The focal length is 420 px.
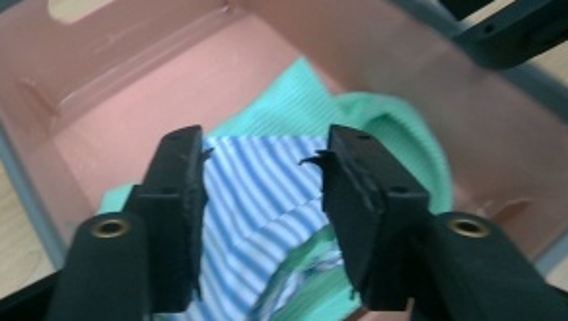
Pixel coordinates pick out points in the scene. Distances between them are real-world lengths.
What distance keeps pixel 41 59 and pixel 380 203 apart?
0.838 feet

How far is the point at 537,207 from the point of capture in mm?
198

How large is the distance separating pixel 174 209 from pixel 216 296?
0.387 feet

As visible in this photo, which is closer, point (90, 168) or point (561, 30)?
point (561, 30)

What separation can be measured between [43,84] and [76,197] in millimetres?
86

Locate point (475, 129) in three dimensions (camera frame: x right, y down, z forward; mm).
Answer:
(93, -15, 220)

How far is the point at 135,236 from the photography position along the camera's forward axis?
0.069 meters

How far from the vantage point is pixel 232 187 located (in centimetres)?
22.1

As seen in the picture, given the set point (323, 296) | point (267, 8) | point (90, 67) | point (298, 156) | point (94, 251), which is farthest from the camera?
point (267, 8)

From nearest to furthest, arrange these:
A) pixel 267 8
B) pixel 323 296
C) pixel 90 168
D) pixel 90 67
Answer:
pixel 323 296 → pixel 90 168 → pixel 90 67 → pixel 267 8

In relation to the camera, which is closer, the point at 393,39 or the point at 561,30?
the point at 561,30

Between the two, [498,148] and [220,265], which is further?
[498,148]

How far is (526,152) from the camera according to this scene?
20.1 cm

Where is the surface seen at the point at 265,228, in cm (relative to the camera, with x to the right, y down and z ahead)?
(-1.0, 3.3, 20.3)

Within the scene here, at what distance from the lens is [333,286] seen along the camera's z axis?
215 mm

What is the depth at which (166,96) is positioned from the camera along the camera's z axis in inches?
11.30

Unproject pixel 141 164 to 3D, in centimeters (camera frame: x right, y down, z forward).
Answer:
(-9.2, 0.3, 26.1)

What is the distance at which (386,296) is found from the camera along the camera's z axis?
8.7cm

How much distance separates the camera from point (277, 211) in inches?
8.49

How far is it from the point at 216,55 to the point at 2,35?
0.449 feet

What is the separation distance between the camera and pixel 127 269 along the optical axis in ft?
0.201

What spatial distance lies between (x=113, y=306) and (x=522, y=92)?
0.186 meters

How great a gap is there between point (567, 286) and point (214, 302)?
0.179m
